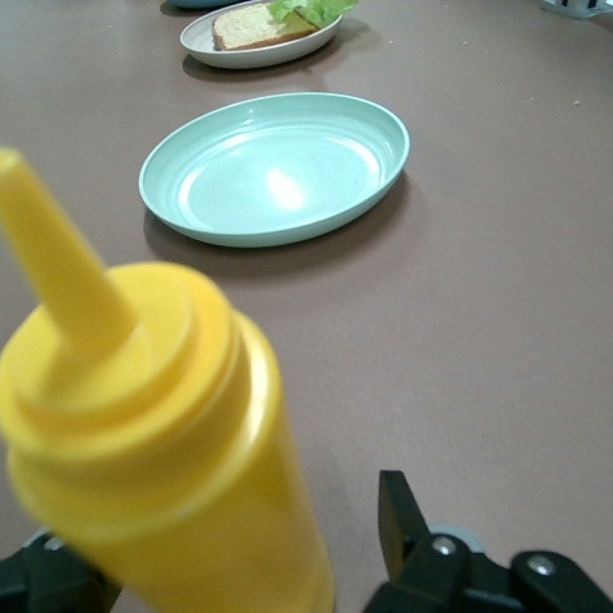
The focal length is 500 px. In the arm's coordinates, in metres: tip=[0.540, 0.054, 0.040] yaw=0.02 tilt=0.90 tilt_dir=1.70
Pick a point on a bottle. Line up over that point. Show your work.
Bottle: at (156, 447)
Spot straight below the gripper: (289, 538)
Gap right in the image ≈ 0.004 m
Gap up in the image ≈ -0.038 m, ignoring height (the point only appears above the landing spot because of the viewpoint)
Image right, in the arm's axes = (cos(yaw), sin(yaw)) = (cos(0.02), sin(0.02)) = (1.000, 0.020)
Image up, in the arm's axes = (-sin(yaw), cos(yaw)) = (-0.020, 1.000)
Move = gap right × image right + gap up × image up = 0.004 × (1.000, 0.020) + (-0.038) × (-0.020, 1.000) = (0.005, -0.038) m
Target = tip + move = (0.540, 0.054) + (0.005, -0.038) = (0.545, 0.016) m
Distance to move = √(0.005² + (-0.038)²) = 0.038 m
Lined up before the move (within 0.02 m)? 0.038 ≥ 0.02, so no
